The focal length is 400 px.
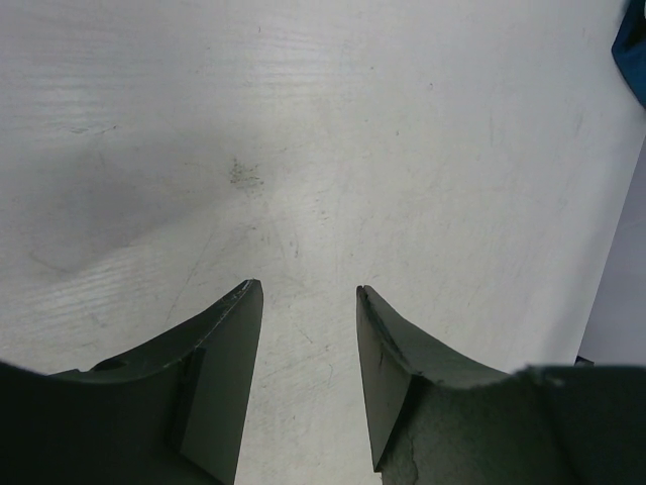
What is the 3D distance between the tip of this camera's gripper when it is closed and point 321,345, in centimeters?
12.7

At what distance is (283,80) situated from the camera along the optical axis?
189 mm

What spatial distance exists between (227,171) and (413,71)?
0.134 metres

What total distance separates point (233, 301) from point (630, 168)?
647 mm

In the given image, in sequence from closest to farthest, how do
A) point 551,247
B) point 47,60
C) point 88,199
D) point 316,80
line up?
1. point 47,60
2. point 88,199
3. point 316,80
4. point 551,247

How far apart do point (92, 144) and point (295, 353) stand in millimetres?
165

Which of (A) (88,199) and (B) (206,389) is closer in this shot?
(B) (206,389)

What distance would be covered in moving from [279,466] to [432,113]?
0.874 ft

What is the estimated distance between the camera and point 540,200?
40.7 cm

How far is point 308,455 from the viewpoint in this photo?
298 millimetres

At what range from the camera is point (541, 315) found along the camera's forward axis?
20.31 inches

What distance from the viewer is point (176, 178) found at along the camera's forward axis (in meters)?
0.173

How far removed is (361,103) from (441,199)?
0.365ft

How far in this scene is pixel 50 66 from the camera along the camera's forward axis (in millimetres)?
135

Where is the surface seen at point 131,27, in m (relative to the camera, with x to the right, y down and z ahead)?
(-0.070, -0.081, 0.145)

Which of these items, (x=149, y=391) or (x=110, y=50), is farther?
(x=110, y=50)

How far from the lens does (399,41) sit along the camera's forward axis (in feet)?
0.741

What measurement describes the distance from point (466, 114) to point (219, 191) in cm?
19.5

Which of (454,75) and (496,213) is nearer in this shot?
(454,75)

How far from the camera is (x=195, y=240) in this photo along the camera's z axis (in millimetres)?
188

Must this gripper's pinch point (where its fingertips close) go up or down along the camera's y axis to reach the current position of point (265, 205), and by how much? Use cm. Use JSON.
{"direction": "up", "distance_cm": 3.9}

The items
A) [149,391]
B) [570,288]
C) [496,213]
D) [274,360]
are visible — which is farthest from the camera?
[570,288]

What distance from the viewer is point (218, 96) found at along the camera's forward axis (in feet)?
0.568

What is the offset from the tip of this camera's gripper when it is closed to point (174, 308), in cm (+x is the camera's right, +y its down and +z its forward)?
(-6.6, 1.3, 4.3)

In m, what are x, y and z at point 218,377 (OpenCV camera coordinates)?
(-0.024, 0.031, 0.093)

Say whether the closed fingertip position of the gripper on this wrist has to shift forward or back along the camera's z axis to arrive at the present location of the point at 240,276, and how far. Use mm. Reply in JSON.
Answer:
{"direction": "forward", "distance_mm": 60}

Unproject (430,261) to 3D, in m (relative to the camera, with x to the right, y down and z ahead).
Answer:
(0.087, 0.011, 0.316)
